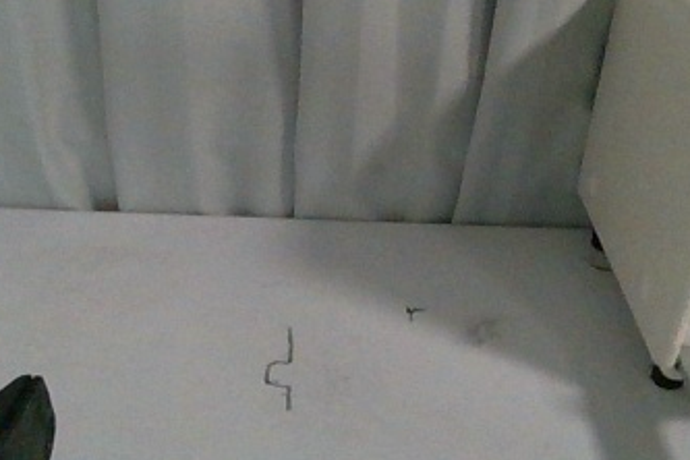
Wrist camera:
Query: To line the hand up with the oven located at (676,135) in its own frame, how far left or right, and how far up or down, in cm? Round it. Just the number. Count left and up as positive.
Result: [-19, -11]
